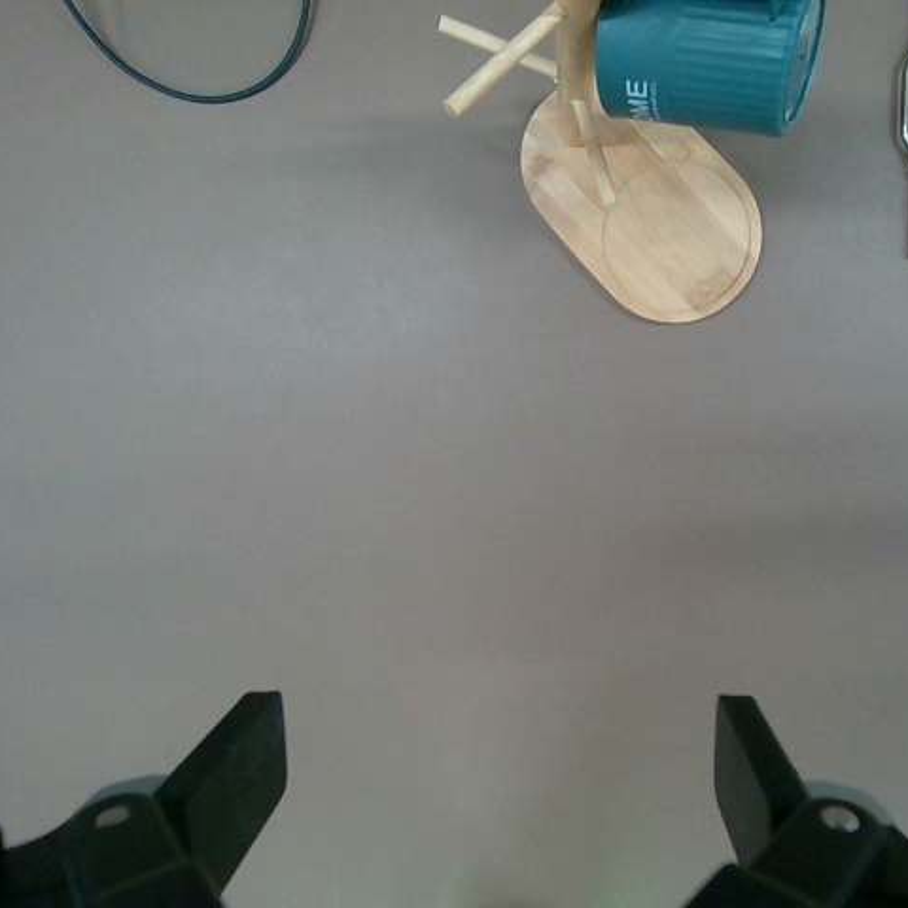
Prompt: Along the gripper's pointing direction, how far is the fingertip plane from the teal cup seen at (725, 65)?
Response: The teal cup seen at (725, 65): 20.8 centimeters.

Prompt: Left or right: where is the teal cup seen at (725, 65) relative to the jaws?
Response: It's right for the teal cup seen at (725, 65).

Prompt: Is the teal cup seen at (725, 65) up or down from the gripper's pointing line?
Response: It's up.

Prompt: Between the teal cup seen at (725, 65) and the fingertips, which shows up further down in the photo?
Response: The fingertips are further down in the photo.

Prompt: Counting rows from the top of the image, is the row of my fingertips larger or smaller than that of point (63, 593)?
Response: The row number is larger for the fingertips.

